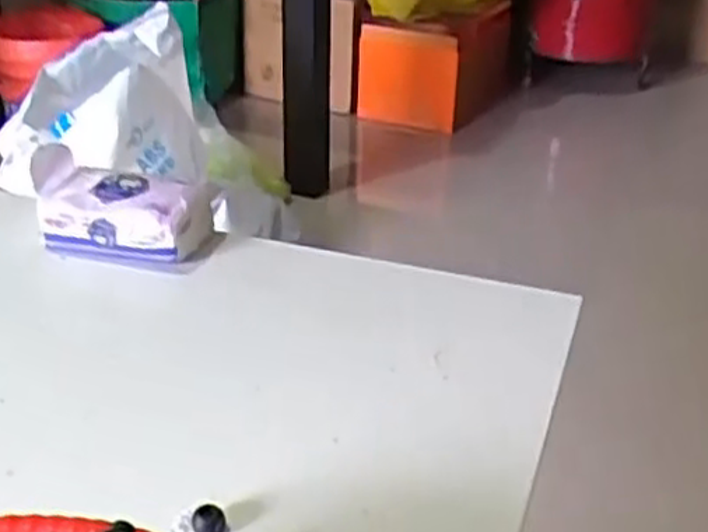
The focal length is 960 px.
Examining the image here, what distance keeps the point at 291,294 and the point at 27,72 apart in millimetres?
1507

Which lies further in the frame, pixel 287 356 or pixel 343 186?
pixel 343 186

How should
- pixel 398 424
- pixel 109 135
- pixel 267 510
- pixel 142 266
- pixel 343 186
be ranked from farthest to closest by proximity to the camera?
pixel 343 186
pixel 109 135
pixel 398 424
pixel 142 266
pixel 267 510

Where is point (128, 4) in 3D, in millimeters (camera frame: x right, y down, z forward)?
(-503, -581, 2114)

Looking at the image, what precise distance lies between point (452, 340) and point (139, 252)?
0.238 metres

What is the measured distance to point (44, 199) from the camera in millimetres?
672

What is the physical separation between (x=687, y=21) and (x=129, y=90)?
150.3cm

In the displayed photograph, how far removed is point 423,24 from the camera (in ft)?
7.052

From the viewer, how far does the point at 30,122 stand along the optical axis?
60.05 inches

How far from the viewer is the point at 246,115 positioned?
98.18 inches

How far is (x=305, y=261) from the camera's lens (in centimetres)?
69.9

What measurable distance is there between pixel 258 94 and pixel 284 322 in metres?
1.806

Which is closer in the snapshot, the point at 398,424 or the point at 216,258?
the point at 216,258

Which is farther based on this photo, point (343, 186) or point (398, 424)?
point (343, 186)

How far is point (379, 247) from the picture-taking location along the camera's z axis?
99.23 inches

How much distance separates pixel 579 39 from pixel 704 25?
338 mm

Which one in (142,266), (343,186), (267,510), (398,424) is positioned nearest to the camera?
(267,510)

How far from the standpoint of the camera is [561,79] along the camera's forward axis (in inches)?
93.45

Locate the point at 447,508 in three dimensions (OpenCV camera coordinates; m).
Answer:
(0.045, 0.118, 0.468)

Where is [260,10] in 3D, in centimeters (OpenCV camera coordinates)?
(-22.3, -61.2, 228.5)

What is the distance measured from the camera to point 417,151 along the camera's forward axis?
7.003ft

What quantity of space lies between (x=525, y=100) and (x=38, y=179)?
1675 mm

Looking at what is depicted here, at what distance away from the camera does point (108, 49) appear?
153.7 centimetres
